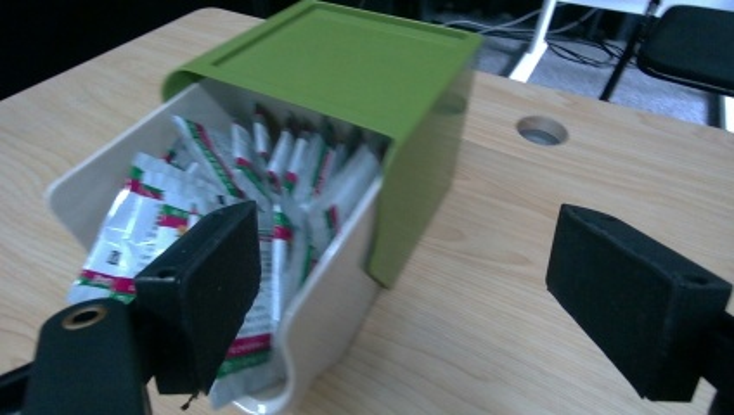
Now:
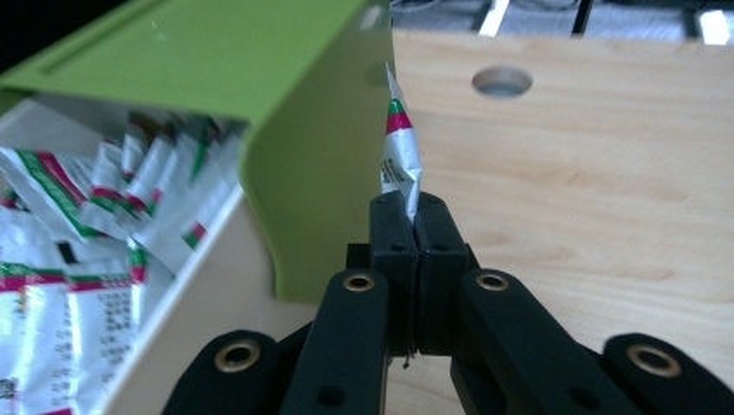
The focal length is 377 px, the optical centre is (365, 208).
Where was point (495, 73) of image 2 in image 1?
[538, 122]
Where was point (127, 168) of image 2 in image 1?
[261, 149]
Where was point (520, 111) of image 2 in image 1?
[554, 159]
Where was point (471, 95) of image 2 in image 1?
[514, 137]
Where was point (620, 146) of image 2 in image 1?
[634, 204]
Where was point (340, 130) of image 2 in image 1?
[430, 152]
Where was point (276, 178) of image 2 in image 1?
[395, 182]
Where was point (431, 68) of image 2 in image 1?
[483, 106]
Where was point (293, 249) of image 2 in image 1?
[386, 235]
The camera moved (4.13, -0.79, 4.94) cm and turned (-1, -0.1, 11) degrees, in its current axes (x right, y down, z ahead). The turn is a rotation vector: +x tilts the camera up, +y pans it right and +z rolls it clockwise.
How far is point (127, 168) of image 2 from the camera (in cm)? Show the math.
In image 1: (261, 149)
Lens distortion: small
Corrected for the turn = (261, 149) rotated by (1, 0.1, -11) degrees = (251, 163)
Parallax in x = 251 − 127 = 124 px
Pixels from centre = 251 − 365 = -114 px
Depth = (focal length × move right − pixels from centre × move ahead) ÷ parallax = (377 × 4.13 − (-114) × 4.94) ÷ 124 = (1557.01 − (-563.16)) ÷ 124 = 2120.17 ÷ 124 = 17.1 cm
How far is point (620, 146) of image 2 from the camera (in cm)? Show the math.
In image 1: (634, 204)
Lens distortion: small
Corrected for the turn = (634, 204) rotated by (1, 0.1, -11) degrees = (629, 146)
Parallax in x = 629 − 620 = 9 px, too small to triangulate
Depth ≈ 25.9 cm
